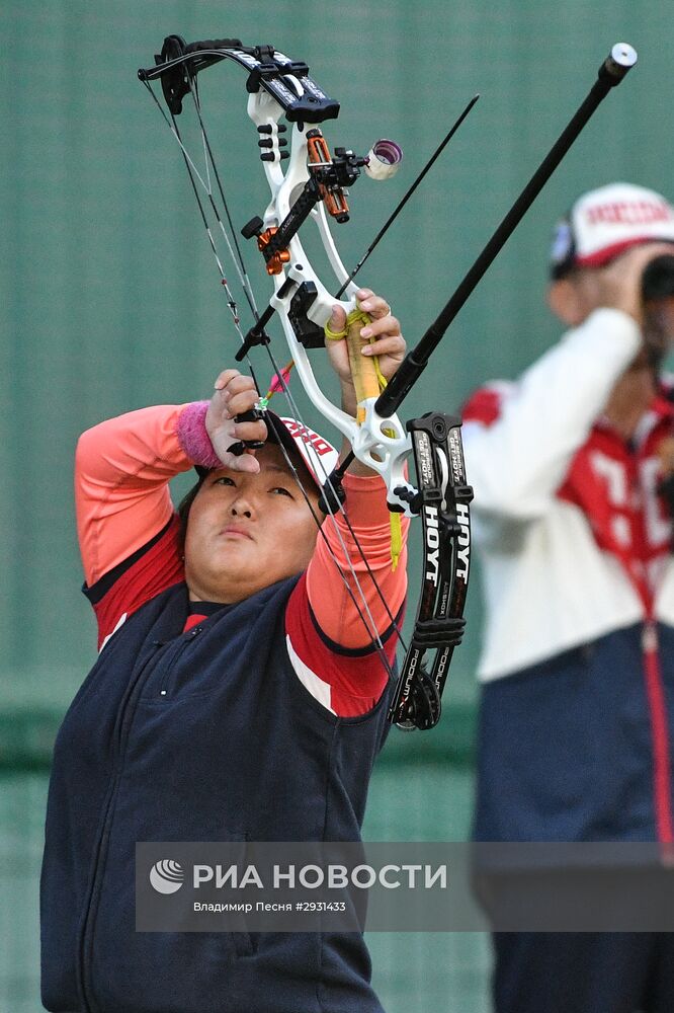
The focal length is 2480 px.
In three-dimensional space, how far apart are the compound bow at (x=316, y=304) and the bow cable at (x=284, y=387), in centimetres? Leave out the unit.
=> 13.2
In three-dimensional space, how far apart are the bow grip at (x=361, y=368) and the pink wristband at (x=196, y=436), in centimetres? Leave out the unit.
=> 49.2
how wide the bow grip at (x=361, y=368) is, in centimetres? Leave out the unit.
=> 3.0
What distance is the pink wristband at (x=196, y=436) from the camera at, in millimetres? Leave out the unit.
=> 3426
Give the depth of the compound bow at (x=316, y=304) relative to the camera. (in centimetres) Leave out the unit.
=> 305.2
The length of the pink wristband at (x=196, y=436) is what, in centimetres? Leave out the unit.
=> 9.0
